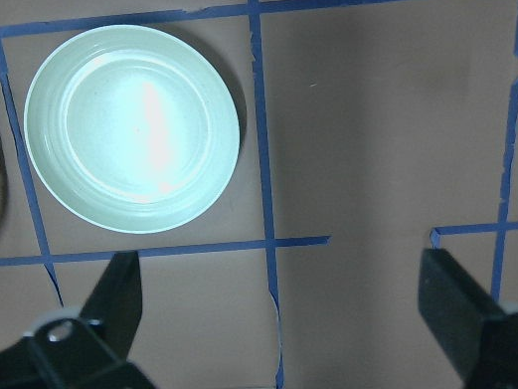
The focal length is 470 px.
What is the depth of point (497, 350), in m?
0.094
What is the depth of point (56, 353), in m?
0.092
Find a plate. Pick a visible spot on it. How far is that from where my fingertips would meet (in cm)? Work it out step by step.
Where the fingertips would meet: at (279, 261), depth ≈ 15.9 cm
Plate: at (132, 129), depth ≈ 44.4 cm
Ahead = object depth - fingertip depth = 44.4 - 15.9 = 28.5 cm
Right of the fingertips ≈ -11.9 cm
Down from the fingertips ≈ -5.6 cm
Total distance = √(ahead² + right² + down²) = √(28.5² + (-11.9)² + (-5.6)²) = 31.4 cm
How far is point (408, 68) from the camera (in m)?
0.429
